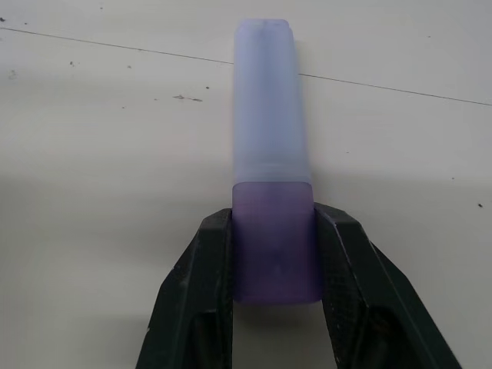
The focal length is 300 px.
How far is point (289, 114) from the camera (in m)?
0.102
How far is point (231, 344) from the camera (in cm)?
7.2
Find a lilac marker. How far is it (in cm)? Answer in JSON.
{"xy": [275, 265], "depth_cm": 8.3}
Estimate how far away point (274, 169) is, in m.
0.093
